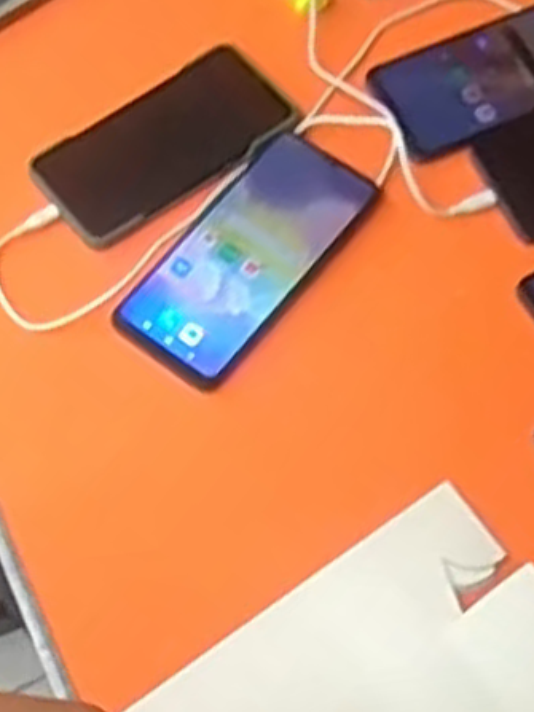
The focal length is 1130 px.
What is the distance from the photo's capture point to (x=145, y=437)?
2.035ft

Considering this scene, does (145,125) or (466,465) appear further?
(145,125)

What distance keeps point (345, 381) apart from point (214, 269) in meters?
0.100

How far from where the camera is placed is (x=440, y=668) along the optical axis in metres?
0.555

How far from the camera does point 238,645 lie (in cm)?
55.1

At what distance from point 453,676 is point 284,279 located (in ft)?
0.775

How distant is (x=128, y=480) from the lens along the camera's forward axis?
2.016 feet

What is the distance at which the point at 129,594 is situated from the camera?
0.600 metres

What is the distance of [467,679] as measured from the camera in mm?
553

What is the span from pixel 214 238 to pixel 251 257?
24mm

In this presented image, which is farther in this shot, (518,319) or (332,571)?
(518,319)

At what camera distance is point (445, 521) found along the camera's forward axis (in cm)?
58.2

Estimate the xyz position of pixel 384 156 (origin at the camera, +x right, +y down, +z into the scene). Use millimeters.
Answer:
(69, -117, 690)

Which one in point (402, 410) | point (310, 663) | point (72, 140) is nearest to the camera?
point (310, 663)

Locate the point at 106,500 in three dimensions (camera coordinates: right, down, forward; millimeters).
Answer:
(-88, 80, 613)

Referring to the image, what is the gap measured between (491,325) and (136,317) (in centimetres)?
19.7

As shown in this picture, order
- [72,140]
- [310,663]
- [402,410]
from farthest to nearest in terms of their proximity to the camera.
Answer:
[72,140], [402,410], [310,663]

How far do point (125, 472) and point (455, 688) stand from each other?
0.681 ft

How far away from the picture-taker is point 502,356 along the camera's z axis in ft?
2.070

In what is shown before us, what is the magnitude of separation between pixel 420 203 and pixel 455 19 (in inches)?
5.44

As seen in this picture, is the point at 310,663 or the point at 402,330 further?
the point at 402,330

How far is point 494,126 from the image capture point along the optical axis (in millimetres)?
702

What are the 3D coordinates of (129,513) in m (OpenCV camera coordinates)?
(-0.075, 0.086, 0.611)
